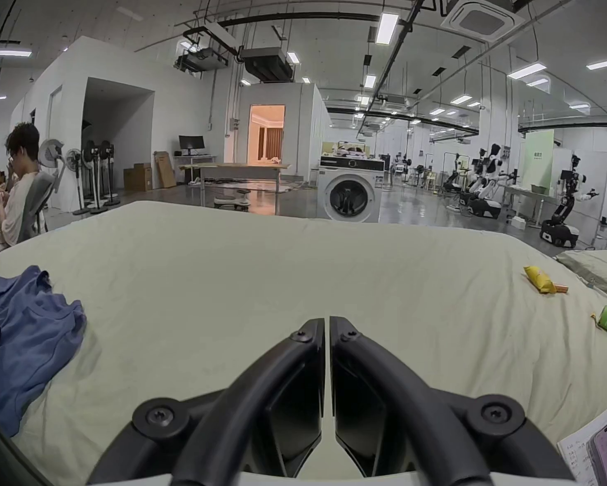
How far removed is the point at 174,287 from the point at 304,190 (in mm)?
5531

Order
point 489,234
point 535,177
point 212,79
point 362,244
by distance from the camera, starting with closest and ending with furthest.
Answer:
point 362,244 → point 489,234 → point 535,177 → point 212,79

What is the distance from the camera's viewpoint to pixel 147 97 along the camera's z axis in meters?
4.030

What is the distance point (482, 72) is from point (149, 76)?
914.2 cm

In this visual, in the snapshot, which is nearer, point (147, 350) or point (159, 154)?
point (147, 350)

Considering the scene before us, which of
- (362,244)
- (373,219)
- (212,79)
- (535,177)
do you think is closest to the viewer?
(362,244)

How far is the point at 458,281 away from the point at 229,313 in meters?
0.513

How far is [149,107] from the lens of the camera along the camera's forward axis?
4.117m

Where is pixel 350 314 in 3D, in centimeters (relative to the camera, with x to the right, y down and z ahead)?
(8.0, 12.8, 39.9)

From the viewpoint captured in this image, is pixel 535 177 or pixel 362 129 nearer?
pixel 535 177

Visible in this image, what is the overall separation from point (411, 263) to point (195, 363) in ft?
1.795

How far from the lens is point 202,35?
4027mm

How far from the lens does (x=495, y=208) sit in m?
3.577

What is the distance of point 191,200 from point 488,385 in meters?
4.474

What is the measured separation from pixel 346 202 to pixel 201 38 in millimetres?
6035

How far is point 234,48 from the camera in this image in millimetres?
4589

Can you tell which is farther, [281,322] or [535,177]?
[535,177]

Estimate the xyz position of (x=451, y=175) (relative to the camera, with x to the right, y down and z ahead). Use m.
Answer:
(5.031, -2.231, 6.665)

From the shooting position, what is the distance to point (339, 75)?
762.0 centimetres

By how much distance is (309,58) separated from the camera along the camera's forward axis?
24.537 ft

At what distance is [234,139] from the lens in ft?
21.739

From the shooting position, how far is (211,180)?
6169 mm

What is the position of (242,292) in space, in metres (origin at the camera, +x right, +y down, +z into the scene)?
(-0.121, 0.099, 0.453)
